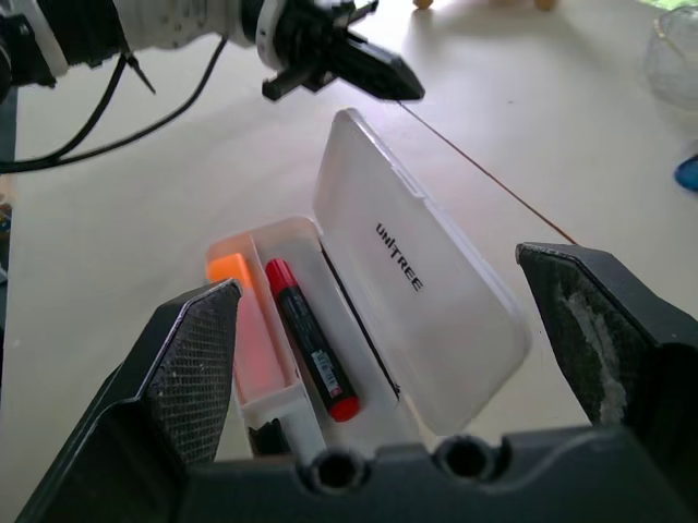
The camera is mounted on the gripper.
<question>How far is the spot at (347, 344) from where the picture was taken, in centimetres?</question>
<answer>around 26 centimetres</answer>
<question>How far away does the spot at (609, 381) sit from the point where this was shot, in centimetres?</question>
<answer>around 7 centimetres</answer>
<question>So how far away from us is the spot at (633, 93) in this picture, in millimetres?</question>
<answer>around 444 millimetres</answer>
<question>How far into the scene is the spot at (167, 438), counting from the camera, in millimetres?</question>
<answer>around 63 millimetres</answer>
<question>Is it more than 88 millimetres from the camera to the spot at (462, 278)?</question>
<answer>yes</answer>
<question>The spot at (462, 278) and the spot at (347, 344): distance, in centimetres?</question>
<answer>around 10 centimetres</answer>
